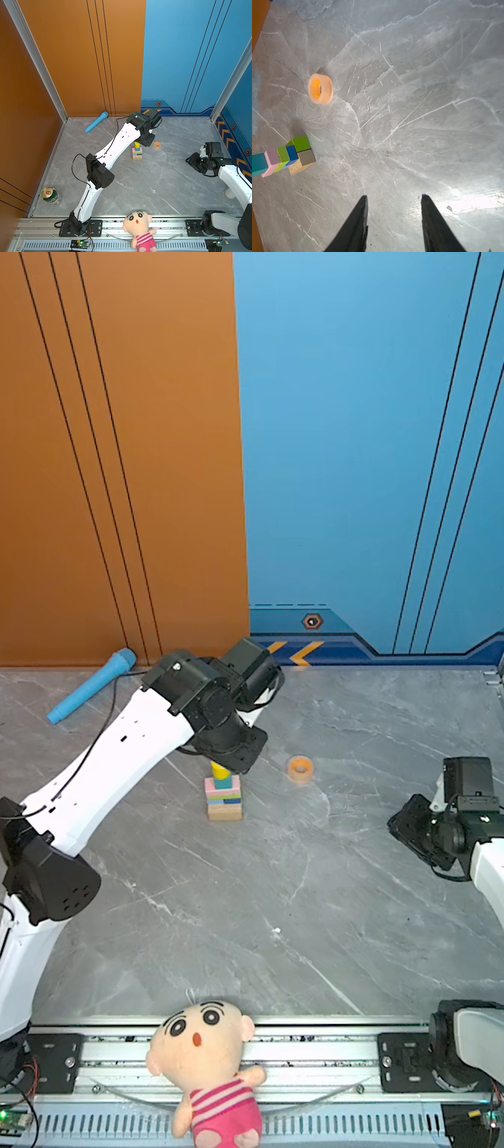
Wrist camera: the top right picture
Prompt: Say whether the arm needs to shift left or right to align with the teal cube at (x=254, y=165).
Response: Left, I think.

Prompt: How far does the hand have to reach forward to get level with the teal cube at (x=254, y=165)? [cm]
Response: Around 13.0 cm forward.

